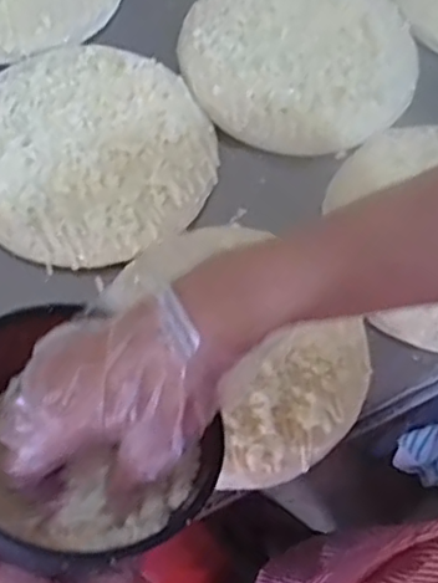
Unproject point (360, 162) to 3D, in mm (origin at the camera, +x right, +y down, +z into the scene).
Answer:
(114, -105, 633)

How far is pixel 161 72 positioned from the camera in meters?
0.649

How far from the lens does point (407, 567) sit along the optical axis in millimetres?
430

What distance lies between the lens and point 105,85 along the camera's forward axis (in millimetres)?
633

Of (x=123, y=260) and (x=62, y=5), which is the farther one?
(x=62, y=5)

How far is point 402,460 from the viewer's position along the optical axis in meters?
1.068

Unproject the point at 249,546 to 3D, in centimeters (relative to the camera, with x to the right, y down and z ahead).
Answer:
(5.1, 42.4, 121.4)

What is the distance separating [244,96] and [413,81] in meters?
0.145

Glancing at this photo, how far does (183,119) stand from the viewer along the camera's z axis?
62.3cm

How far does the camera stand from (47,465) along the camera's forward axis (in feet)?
1.075

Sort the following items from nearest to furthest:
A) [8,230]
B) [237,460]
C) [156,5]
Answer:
[237,460] < [8,230] < [156,5]

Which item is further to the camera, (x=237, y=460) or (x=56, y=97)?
(x=56, y=97)

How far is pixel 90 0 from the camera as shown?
2.218ft

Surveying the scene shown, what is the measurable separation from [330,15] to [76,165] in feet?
0.884

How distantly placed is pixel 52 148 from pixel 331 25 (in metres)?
0.272

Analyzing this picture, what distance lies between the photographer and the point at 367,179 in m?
0.620

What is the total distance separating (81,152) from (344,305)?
0.345 m

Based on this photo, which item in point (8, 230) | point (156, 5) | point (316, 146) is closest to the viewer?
point (8, 230)

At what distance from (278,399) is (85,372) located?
0.236m

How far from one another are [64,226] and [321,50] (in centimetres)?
27.8

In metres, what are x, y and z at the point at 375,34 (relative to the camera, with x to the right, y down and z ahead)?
(0.133, -0.221, 0.677)

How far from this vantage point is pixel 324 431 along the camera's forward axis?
515 mm
